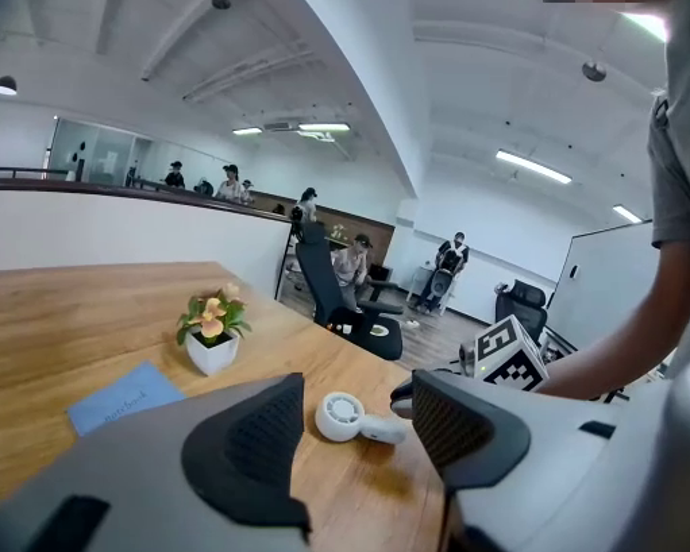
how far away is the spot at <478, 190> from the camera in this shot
~3.53 m

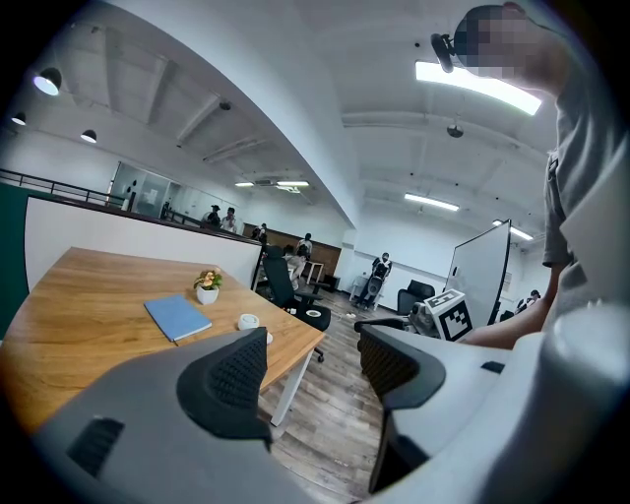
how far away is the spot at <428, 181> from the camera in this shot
~2.79 m

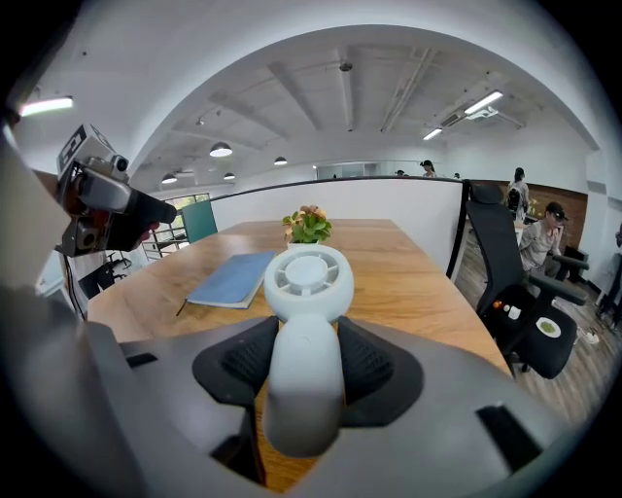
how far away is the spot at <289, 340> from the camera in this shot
~0.07 m

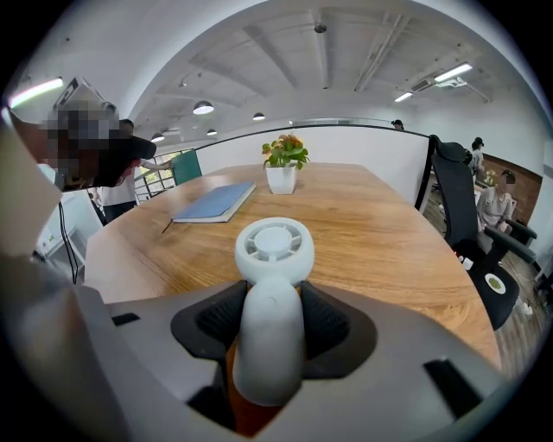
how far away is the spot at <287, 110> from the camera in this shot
~4.67 m

